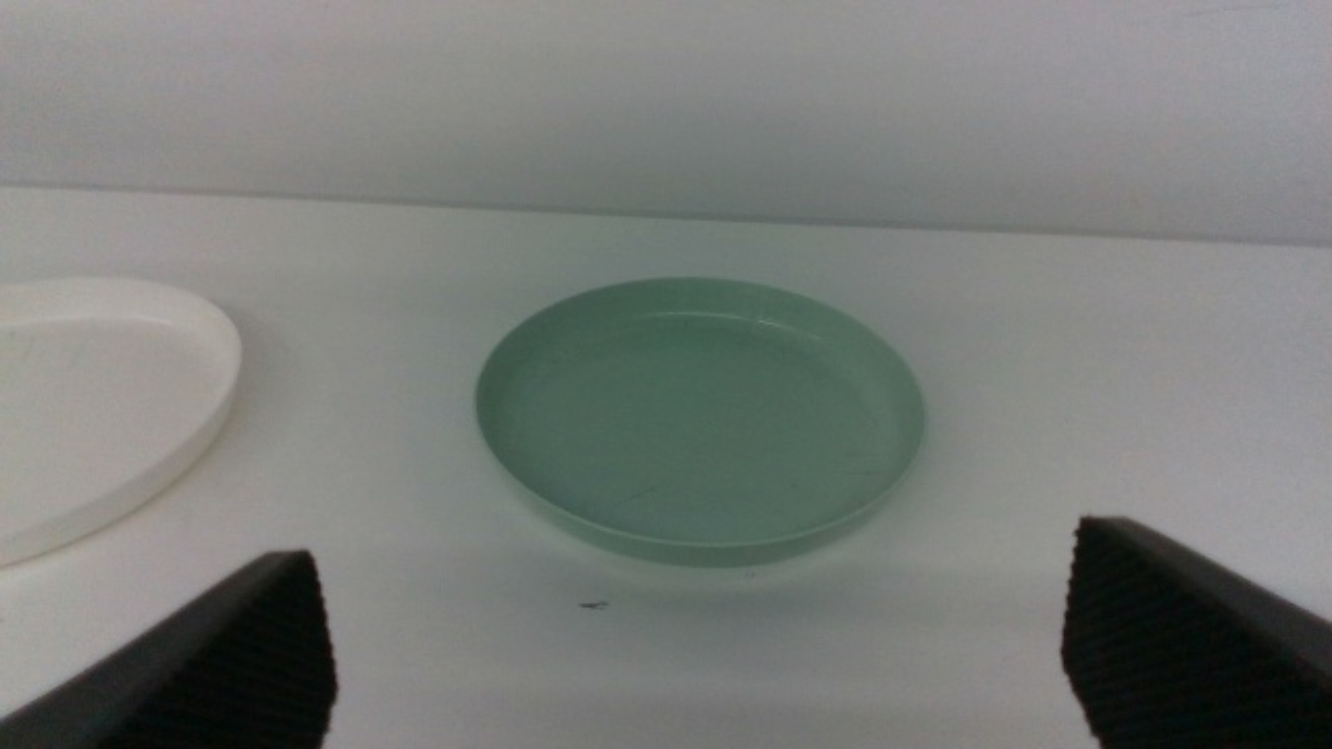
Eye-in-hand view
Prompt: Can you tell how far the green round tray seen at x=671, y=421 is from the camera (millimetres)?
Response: Roughly 410 millimetres from the viewpoint.

